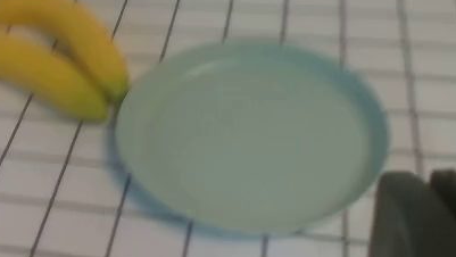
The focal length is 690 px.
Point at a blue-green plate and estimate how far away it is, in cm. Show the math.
Position in the image: (253, 138)
Edges: (116, 138), (388, 138)
Size in the image = 388 − 116 = 272 px
True size ≈ 19.7 cm
Distance from the camera = focal length × true size ÷ size in the image = 690 × 19.7 ÷ 272 = 50.0 cm
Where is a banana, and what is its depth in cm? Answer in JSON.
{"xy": [43, 8], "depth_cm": 60.7}
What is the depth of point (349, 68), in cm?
57.6
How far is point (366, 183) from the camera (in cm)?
47.1
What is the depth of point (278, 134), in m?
0.517
